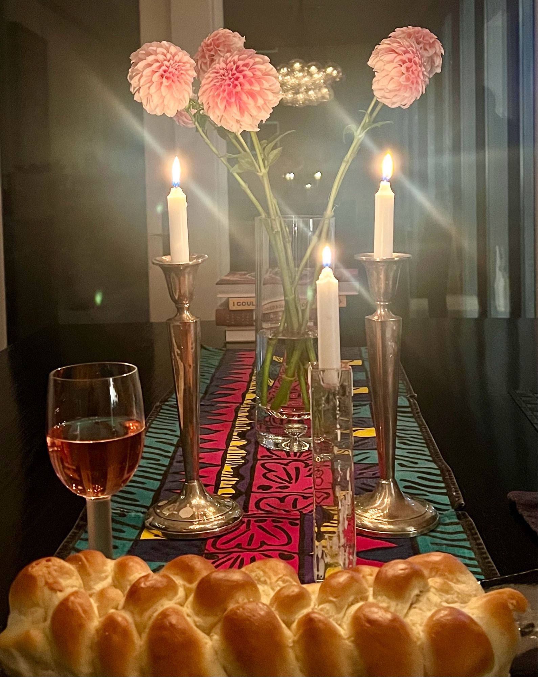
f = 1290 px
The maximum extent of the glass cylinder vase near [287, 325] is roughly 0.26 m.
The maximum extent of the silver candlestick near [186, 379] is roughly 0.27 m.
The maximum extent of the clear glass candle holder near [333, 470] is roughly 0.17 m.
